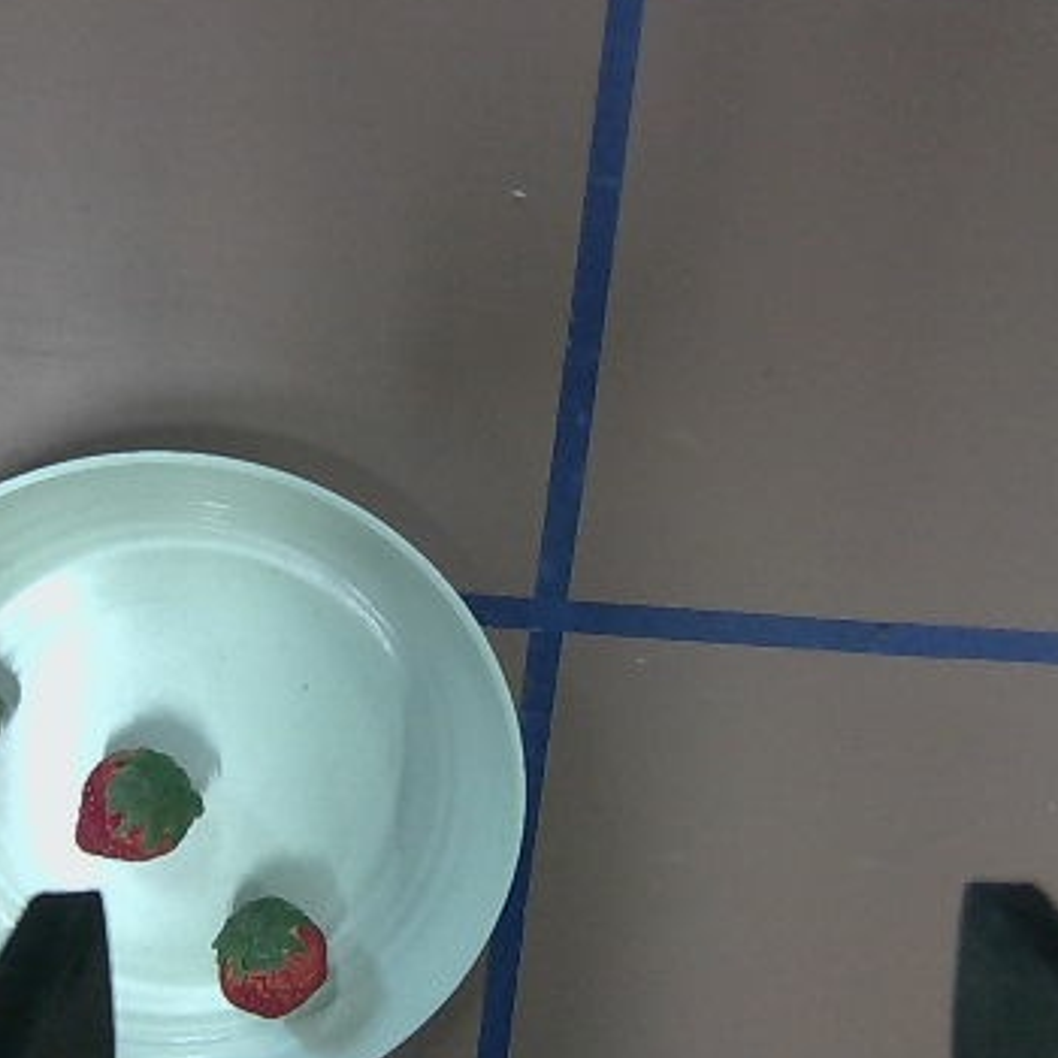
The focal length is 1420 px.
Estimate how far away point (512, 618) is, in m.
0.404
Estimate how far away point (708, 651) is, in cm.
41.1
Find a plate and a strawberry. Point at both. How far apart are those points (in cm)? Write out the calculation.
Plate: pixel (213, 612), depth ≈ 38.8 cm
Strawberry: pixel (267, 944), depth ≈ 39.7 cm
Gap in the image plane ≈ 9.5 cm
Depth gap = 39.7 − 38.8 = 0.9 cm
Distance = √(gap in the image plane² + depth gap²) = √(9.5² + 0.9²) = 9.5 cm
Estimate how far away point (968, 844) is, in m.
0.434
